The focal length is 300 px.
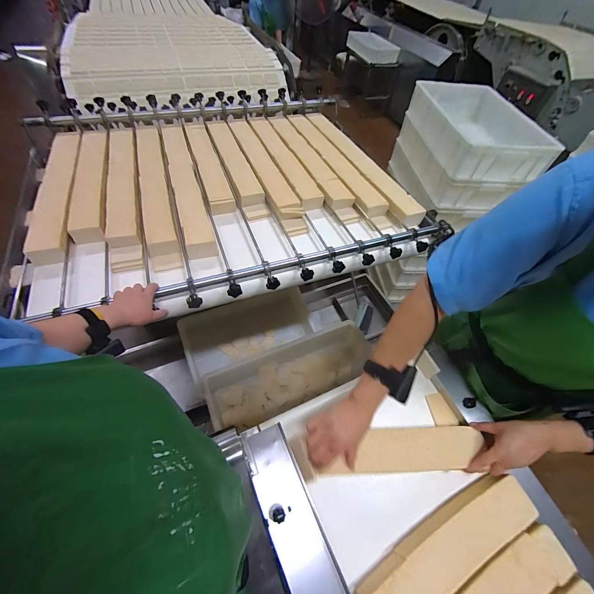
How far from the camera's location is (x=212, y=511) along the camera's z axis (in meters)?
0.28

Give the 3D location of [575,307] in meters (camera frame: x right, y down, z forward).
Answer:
(0.394, 0.015, 0.419)

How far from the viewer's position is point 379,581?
0.48 meters

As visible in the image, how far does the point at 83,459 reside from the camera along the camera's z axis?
8.60 inches

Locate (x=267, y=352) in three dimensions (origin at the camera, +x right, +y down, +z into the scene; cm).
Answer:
(-11.6, 22.2, 118.0)

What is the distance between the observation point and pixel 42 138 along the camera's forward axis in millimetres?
1090

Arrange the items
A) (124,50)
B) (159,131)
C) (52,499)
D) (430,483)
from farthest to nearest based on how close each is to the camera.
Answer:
(124,50), (159,131), (430,483), (52,499)

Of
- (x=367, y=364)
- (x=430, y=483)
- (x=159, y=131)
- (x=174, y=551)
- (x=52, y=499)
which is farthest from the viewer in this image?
(x=159, y=131)

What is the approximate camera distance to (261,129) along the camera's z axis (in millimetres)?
1269

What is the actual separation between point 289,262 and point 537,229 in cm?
52.9

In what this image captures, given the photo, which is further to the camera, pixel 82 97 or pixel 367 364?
pixel 82 97

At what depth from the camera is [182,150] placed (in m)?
1.11

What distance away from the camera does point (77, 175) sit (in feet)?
3.05

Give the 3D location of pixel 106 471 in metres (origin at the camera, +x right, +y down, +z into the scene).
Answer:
(-0.144, 0.132, 0.224)

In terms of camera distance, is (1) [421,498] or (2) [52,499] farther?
(1) [421,498]

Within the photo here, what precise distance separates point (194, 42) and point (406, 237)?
212.9 cm

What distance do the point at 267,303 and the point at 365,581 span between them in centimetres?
138.6

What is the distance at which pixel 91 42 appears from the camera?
1704 mm

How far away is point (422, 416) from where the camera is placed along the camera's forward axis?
68.0 cm

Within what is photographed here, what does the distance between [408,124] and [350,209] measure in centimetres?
99.8

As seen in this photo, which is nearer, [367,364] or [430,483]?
[367,364]

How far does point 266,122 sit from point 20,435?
4.621ft

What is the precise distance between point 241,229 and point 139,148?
0.56 meters
